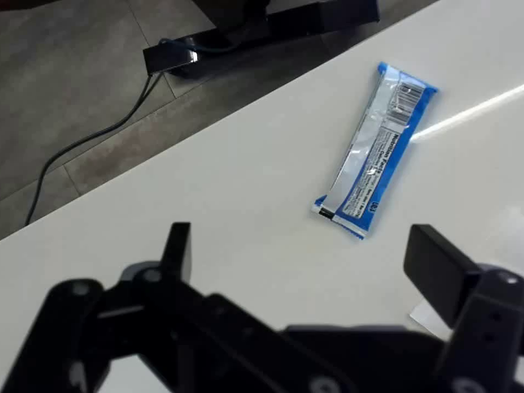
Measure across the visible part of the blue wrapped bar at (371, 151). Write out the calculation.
Physical size ≈ 14.1 cm
Edge pixels: (337, 223), (409, 75)
Size in pixels = √((409 - 337)² + (223 - 75)²) = 165 px
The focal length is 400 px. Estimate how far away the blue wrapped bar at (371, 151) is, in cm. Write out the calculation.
Depth = focal length · physical size / size in pixels = 400 · 14.1 / 165 = 34.2 cm
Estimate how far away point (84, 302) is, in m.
0.103
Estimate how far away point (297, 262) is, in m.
0.386
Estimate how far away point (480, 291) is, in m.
0.108
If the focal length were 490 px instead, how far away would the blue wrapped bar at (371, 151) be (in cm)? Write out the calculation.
Depth = focal length · physical size / size in pixels = 490 · 14.1 / 165 = 41.9 cm
